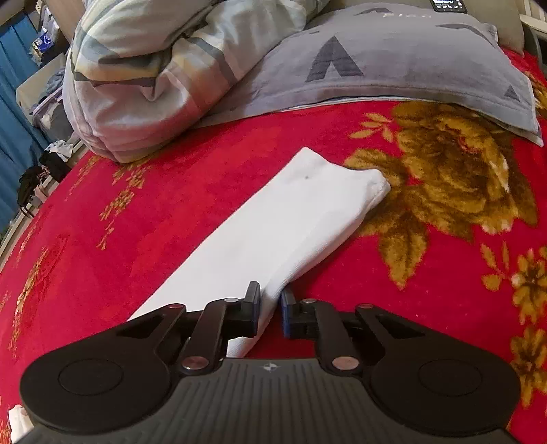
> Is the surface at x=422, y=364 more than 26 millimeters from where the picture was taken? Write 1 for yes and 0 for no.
1
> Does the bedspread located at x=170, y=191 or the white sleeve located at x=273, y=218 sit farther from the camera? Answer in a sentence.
Of the bedspread located at x=170, y=191 and the white sleeve located at x=273, y=218, the one sitting further away is the bedspread.
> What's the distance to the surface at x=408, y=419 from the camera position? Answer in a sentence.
From the viewpoint of this photo, the surface at x=408, y=419 is 35 millimeters away.
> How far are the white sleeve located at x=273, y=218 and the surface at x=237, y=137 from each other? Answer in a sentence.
Measured in 3D, the distance from the white sleeve located at x=273, y=218 to the surface at x=237, y=137 is 218 millimeters.
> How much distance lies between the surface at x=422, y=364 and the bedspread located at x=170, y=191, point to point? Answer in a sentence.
The vector from the surface at x=422, y=364 to the bedspread located at x=170, y=191 has a length of 355 millimeters.
